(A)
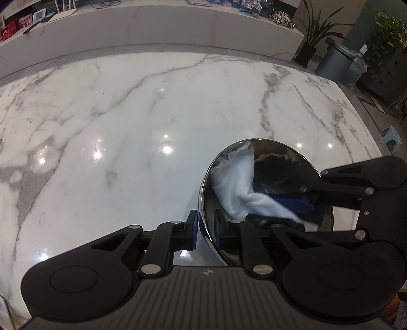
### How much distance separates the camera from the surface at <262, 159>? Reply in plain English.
The surface at <262, 159> sits about 18.2 centimeters away.

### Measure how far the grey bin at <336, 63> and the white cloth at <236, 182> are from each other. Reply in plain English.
~174.9 centimeters

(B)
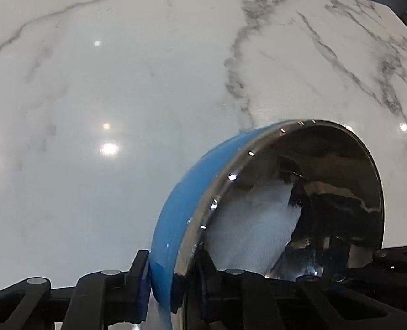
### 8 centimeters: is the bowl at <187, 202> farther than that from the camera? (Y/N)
Y

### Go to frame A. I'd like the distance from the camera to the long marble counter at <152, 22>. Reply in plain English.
The long marble counter at <152, 22> sits about 92.7 centimeters away.

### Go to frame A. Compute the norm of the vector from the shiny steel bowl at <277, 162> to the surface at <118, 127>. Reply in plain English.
Estimated: 19.8 centimeters.

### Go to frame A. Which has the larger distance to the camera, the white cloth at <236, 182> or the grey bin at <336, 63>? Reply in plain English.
The more distant is the grey bin.

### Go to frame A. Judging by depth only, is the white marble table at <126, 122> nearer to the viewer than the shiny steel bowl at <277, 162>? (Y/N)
N

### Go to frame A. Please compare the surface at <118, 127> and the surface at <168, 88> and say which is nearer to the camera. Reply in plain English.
The surface at <118, 127>, by the look of it.

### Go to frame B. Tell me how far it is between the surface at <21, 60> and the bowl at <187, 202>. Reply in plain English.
Around 23.6 centimeters.

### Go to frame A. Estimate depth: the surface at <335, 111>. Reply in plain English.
Depth: 37.6 centimeters.

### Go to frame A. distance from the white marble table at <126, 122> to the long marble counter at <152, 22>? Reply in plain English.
Around 111.8 centimeters, point to point.

